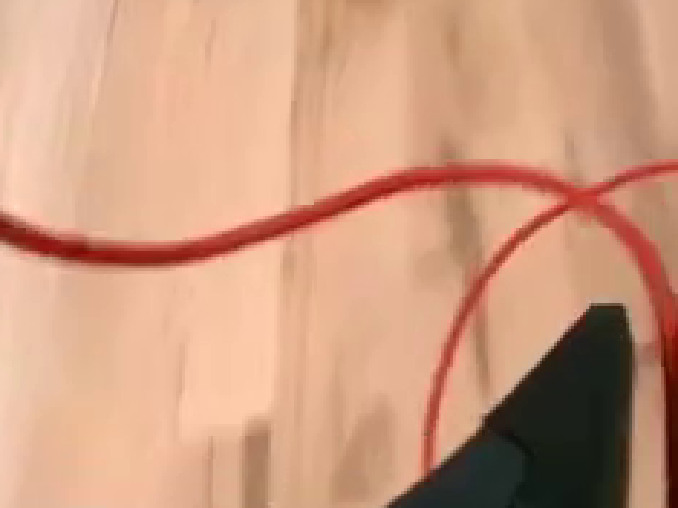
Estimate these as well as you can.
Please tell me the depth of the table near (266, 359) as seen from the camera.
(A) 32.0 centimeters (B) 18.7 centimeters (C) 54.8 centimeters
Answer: A
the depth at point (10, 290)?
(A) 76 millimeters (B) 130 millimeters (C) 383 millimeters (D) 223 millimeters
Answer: C
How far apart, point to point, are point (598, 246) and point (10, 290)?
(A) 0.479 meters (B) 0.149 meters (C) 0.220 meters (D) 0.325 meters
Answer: C
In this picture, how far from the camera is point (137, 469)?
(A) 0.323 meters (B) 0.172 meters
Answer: A
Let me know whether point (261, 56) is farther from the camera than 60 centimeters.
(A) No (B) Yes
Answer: A
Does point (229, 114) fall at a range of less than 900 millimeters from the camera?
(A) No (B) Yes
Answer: B
